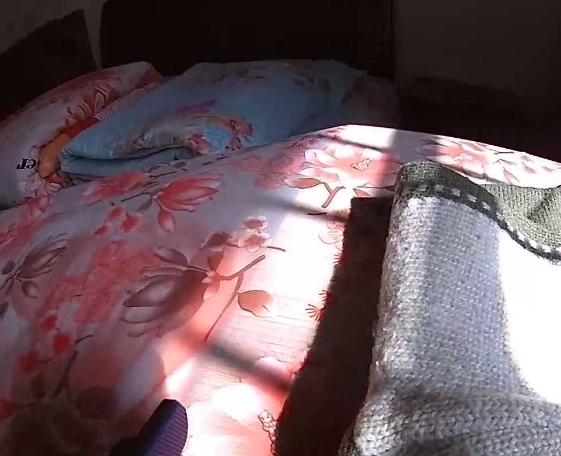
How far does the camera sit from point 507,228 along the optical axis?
159 mm

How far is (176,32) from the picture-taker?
1.52m

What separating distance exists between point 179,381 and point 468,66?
158.1cm

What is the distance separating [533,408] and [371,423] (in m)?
0.05

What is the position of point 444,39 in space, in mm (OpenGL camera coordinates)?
(644, 829, -1230)

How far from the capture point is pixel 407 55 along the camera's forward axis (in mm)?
1339

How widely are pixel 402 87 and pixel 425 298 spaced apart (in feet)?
4.89

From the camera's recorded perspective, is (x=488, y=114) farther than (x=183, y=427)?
Yes

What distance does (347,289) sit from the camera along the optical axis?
0.571 feet

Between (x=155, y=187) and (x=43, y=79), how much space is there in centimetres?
254.1

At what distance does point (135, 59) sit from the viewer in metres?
1.67

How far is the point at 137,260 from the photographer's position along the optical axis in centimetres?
21.2

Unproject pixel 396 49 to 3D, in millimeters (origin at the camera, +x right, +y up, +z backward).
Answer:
(465, 791, -1336)

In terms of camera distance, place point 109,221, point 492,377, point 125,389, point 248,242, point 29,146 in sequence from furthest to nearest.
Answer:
point 29,146
point 109,221
point 248,242
point 125,389
point 492,377

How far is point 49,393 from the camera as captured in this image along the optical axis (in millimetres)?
138

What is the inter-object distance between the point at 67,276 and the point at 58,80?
246.9 centimetres

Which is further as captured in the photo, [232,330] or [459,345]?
[232,330]

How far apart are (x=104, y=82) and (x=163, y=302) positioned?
1.09 m

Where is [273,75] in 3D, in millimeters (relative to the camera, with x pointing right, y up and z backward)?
(-23, 400, -868)

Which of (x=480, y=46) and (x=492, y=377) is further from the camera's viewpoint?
(x=480, y=46)

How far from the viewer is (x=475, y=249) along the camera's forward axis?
13.9cm

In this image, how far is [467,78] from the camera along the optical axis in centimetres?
128.3

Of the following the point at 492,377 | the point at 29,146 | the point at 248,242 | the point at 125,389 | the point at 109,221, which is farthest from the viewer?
the point at 29,146
